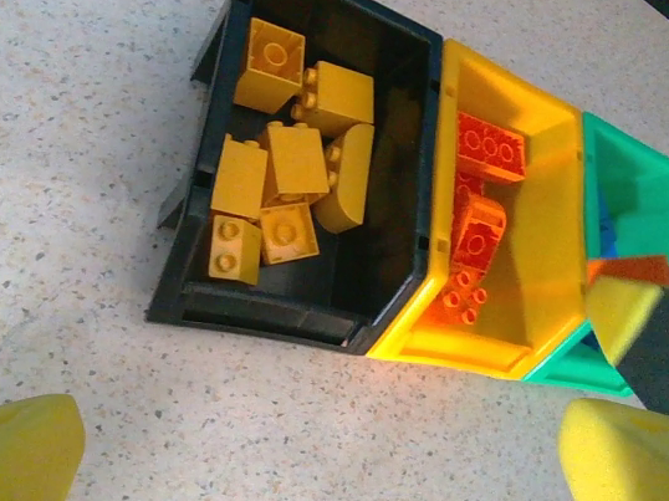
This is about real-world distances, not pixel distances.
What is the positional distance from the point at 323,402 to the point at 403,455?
0.068m

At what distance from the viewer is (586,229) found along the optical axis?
0.308 meters

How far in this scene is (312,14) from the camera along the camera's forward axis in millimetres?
248

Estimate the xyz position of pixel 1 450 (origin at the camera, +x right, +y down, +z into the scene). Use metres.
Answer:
(-0.050, 0.030, 0.070)

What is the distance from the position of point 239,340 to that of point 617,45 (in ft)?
1.674

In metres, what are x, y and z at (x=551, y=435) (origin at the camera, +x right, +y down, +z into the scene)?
(0.166, 0.142, 0.377)

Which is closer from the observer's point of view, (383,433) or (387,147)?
(387,147)

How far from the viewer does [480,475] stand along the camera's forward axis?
1.105 ft

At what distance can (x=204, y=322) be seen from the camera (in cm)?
22.7

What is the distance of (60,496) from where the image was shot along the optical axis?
8.6cm

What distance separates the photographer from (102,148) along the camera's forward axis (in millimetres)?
247

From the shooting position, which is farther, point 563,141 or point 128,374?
point 563,141

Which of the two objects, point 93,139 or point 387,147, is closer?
point 93,139

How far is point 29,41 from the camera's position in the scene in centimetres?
23.6

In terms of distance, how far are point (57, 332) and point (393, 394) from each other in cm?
19.8

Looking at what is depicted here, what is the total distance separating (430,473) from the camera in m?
0.317

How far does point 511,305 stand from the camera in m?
0.331

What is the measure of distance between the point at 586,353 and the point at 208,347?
0.269 meters

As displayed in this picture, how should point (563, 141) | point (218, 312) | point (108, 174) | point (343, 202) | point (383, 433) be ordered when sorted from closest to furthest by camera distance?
point (218, 312), point (108, 174), point (343, 202), point (383, 433), point (563, 141)

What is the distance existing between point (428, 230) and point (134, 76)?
0.180m

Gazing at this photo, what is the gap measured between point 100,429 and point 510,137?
30.4 cm

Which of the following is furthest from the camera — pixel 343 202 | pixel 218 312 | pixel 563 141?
pixel 563 141

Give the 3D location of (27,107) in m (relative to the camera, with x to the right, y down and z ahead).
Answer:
(-0.153, -0.071, 0.232)
